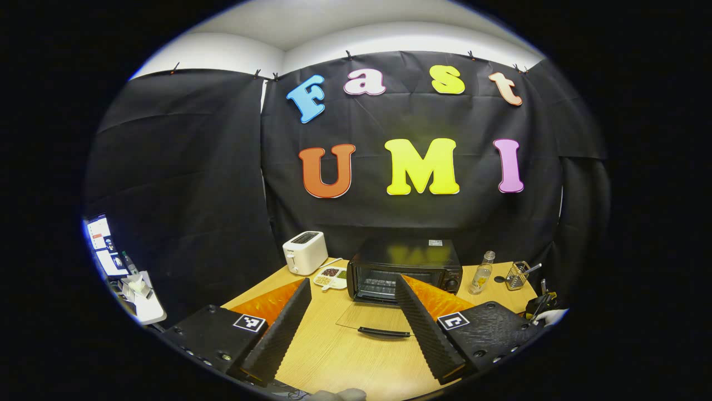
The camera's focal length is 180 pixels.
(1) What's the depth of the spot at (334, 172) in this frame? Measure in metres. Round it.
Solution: 0.84 meters, roughly.
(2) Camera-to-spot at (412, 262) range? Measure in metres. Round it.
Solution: Estimated at 0.43 meters.
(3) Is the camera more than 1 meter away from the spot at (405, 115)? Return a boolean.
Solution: false
